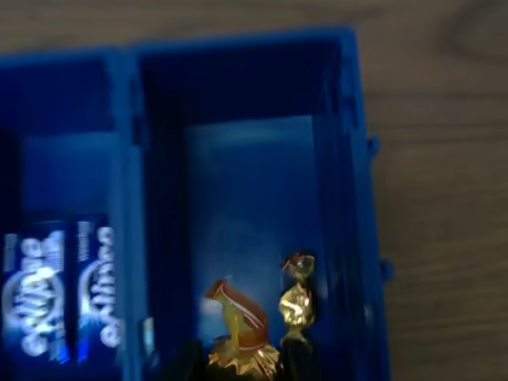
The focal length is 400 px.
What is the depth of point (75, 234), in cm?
21.1
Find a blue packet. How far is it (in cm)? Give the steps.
Pixel: (33, 252)
Opposite edges: (32, 225), (36, 364)
Apparent size = √((36 - 32)² + (364 - 225)²) = 139 px
True size ≈ 7.5 cm
Depth = focal length · true size / apparent size = 400 · 7.5 / 139 = 21.6 cm
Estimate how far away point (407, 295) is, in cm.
23.3
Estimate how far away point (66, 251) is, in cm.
21.1
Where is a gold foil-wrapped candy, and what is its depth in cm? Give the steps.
Pixel: (243, 367)
Opposite edges: (209, 356), (279, 356)
Apparent size = 279 - 209 = 70 px
True size ≈ 1.5 cm
Depth = focal length · true size / apparent size = 400 · 1.5 / 70 = 8.6 cm
